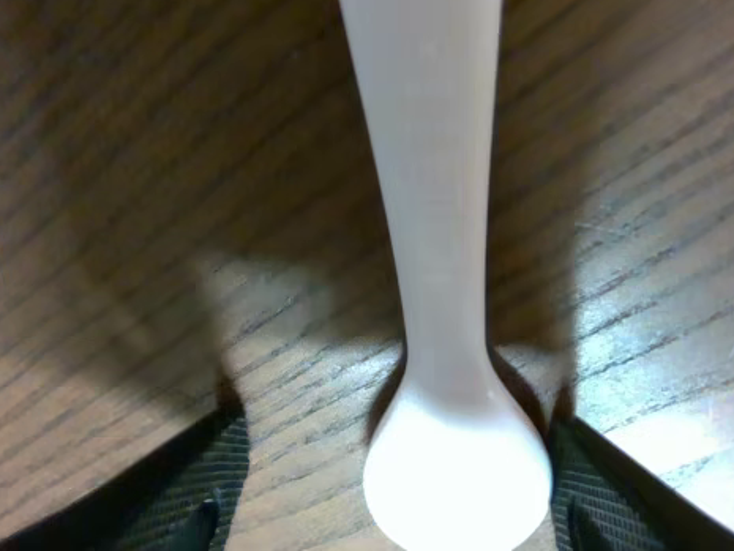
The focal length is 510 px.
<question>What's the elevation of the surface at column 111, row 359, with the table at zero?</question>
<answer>around 0.000 m</answer>
